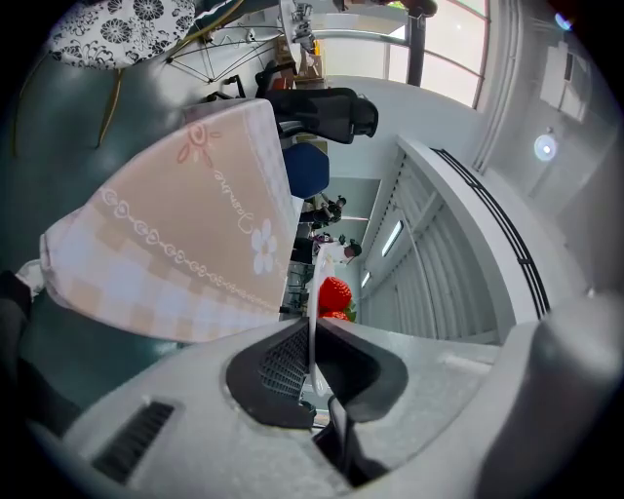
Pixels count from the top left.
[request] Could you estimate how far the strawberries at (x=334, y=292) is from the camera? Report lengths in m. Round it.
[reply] About 0.13 metres.
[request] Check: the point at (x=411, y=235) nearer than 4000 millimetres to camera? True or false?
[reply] True.
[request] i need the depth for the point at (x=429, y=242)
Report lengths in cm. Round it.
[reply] About 218 centimetres.
